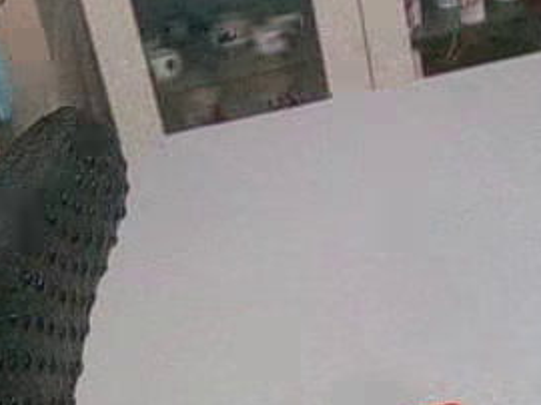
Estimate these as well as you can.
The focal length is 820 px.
the spot at pixel (191,67) minus the spot at pixel (17,377) depth (mm): 956
the spot at pixel (119,67) vs the spot at pixel (529,395) farther: spot at pixel (119,67)
lens-to-spot at pixel (217,27) distance (mm): 1011
Distance (the spot at pixel (17,377), the spot at pixel (217,27)) (mm): 968
farther from viewpoint the spot at pixel (373,397) vs the spot at pixel (197,57): spot at pixel (197,57)
distance the spot at pixel (191,67) to the spot at pixel (197,57) (mm): 15
